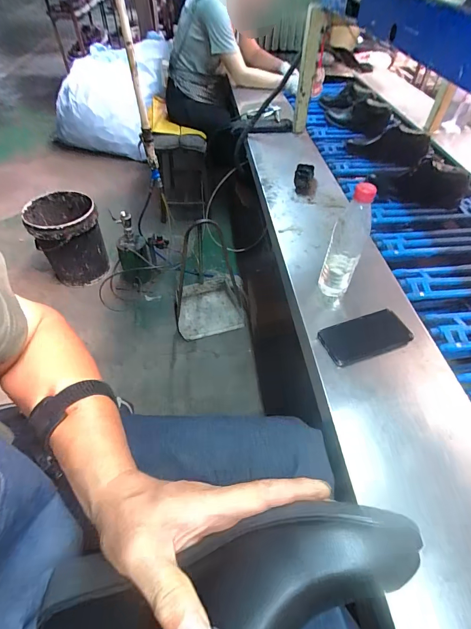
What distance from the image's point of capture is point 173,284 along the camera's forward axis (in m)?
2.037

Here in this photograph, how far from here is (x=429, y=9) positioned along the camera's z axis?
56.8cm

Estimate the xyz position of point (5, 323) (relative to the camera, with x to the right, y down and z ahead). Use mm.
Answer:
(-199, 8, 281)

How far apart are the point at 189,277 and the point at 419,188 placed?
4.298 feet

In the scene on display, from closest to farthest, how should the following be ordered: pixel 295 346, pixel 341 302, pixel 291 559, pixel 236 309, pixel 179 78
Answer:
pixel 291 559
pixel 341 302
pixel 295 346
pixel 236 309
pixel 179 78

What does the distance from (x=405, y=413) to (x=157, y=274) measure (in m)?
1.687

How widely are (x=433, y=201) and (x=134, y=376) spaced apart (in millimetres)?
1366

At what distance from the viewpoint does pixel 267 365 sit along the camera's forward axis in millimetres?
1442

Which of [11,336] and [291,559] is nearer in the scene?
[291,559]

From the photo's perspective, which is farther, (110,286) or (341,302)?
(110,286)

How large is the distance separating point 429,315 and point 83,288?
1667mm

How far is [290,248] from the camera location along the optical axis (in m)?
0.805

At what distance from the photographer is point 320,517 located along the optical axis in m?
0.210

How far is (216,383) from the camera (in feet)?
4.807

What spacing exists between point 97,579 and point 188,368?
130.9 cm

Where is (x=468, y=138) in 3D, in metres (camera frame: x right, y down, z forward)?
(0.987, -0.742, 1.360)

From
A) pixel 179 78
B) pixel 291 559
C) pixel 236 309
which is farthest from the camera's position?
pixel 179 78

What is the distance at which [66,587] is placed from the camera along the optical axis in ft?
0.769

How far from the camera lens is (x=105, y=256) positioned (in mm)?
1852

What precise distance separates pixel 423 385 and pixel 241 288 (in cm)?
128.0

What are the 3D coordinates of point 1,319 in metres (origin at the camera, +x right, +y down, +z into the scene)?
(-0.201, 0.005, 0.279)

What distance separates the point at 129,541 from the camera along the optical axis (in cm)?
19.1

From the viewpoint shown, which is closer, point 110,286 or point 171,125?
point 110,286
